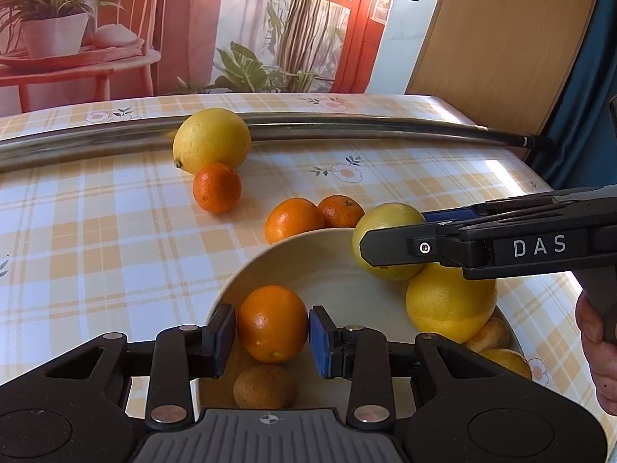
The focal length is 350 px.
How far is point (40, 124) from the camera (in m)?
0.302
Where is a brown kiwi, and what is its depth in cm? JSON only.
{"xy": [262, 386], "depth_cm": 14.0}
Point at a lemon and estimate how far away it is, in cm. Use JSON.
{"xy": [216, 134], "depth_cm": 24.3}
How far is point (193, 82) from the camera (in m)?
0.678
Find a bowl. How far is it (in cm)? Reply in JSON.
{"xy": [313, 263], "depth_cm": 21.0}
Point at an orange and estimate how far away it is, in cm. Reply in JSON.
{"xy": [272, 317], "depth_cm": 13.9}
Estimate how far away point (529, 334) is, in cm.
21.1
